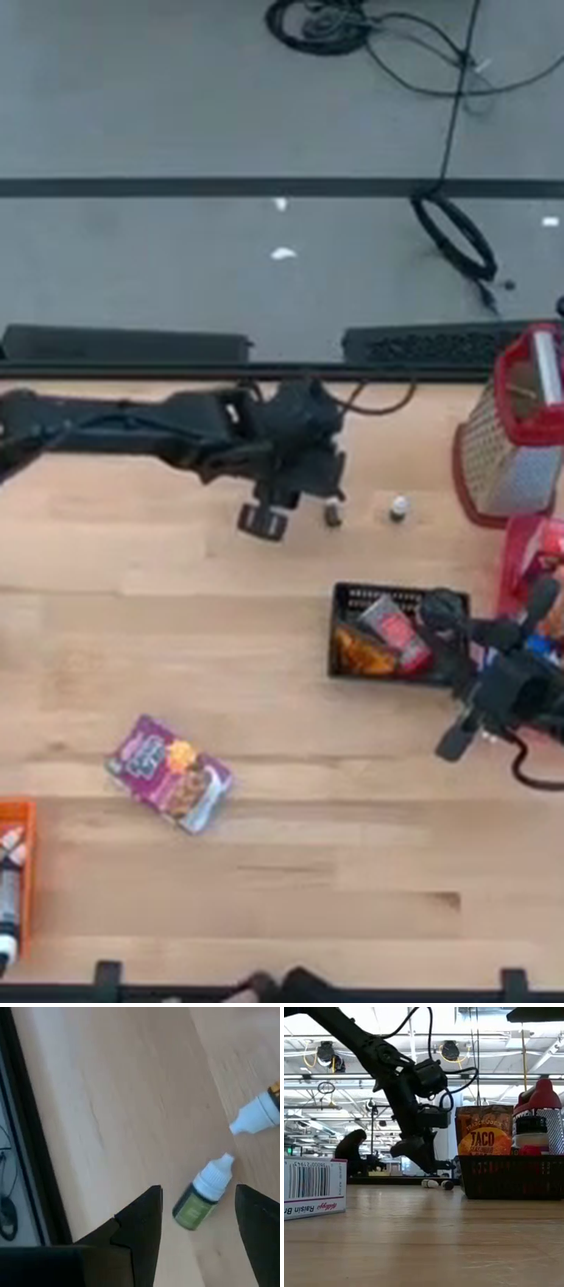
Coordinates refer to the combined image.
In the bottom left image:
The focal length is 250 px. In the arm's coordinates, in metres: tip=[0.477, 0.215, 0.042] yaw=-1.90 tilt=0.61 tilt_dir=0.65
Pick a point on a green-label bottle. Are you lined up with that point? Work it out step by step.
Green-label bottle: pixel (203, 1193)
Where the gripper would land if lowered straight down: (219, 1184)
Offset right in the image ≈ -0.008 m
Offset up in the image ≈ -0.006 m
Image right, in the arm's axes = (cos(yaw), sin(yaw)) = (cos(-1.90), sin(-1.90)) = (-0.323, -0.946)
Image up, in the arm's axes = (-sin(yaw), cos(yaw)) = (0.946, -0.323)
Move = offset right · image right + offset up · image up = -0.008 · (-0.323, -0.946) + (-0.006) · (0.946, -0.323) = (-0.003, 0.010) m
Goal = tip + move = (0.477, 0.215) + (-0.003, 0.010) = (0.474, 0.225) m
Length of the move = √((-0.003)² + 0.010²) = 0.010 m
Lined up (within 0.02 m)? 0.010 < 0.02, so yes
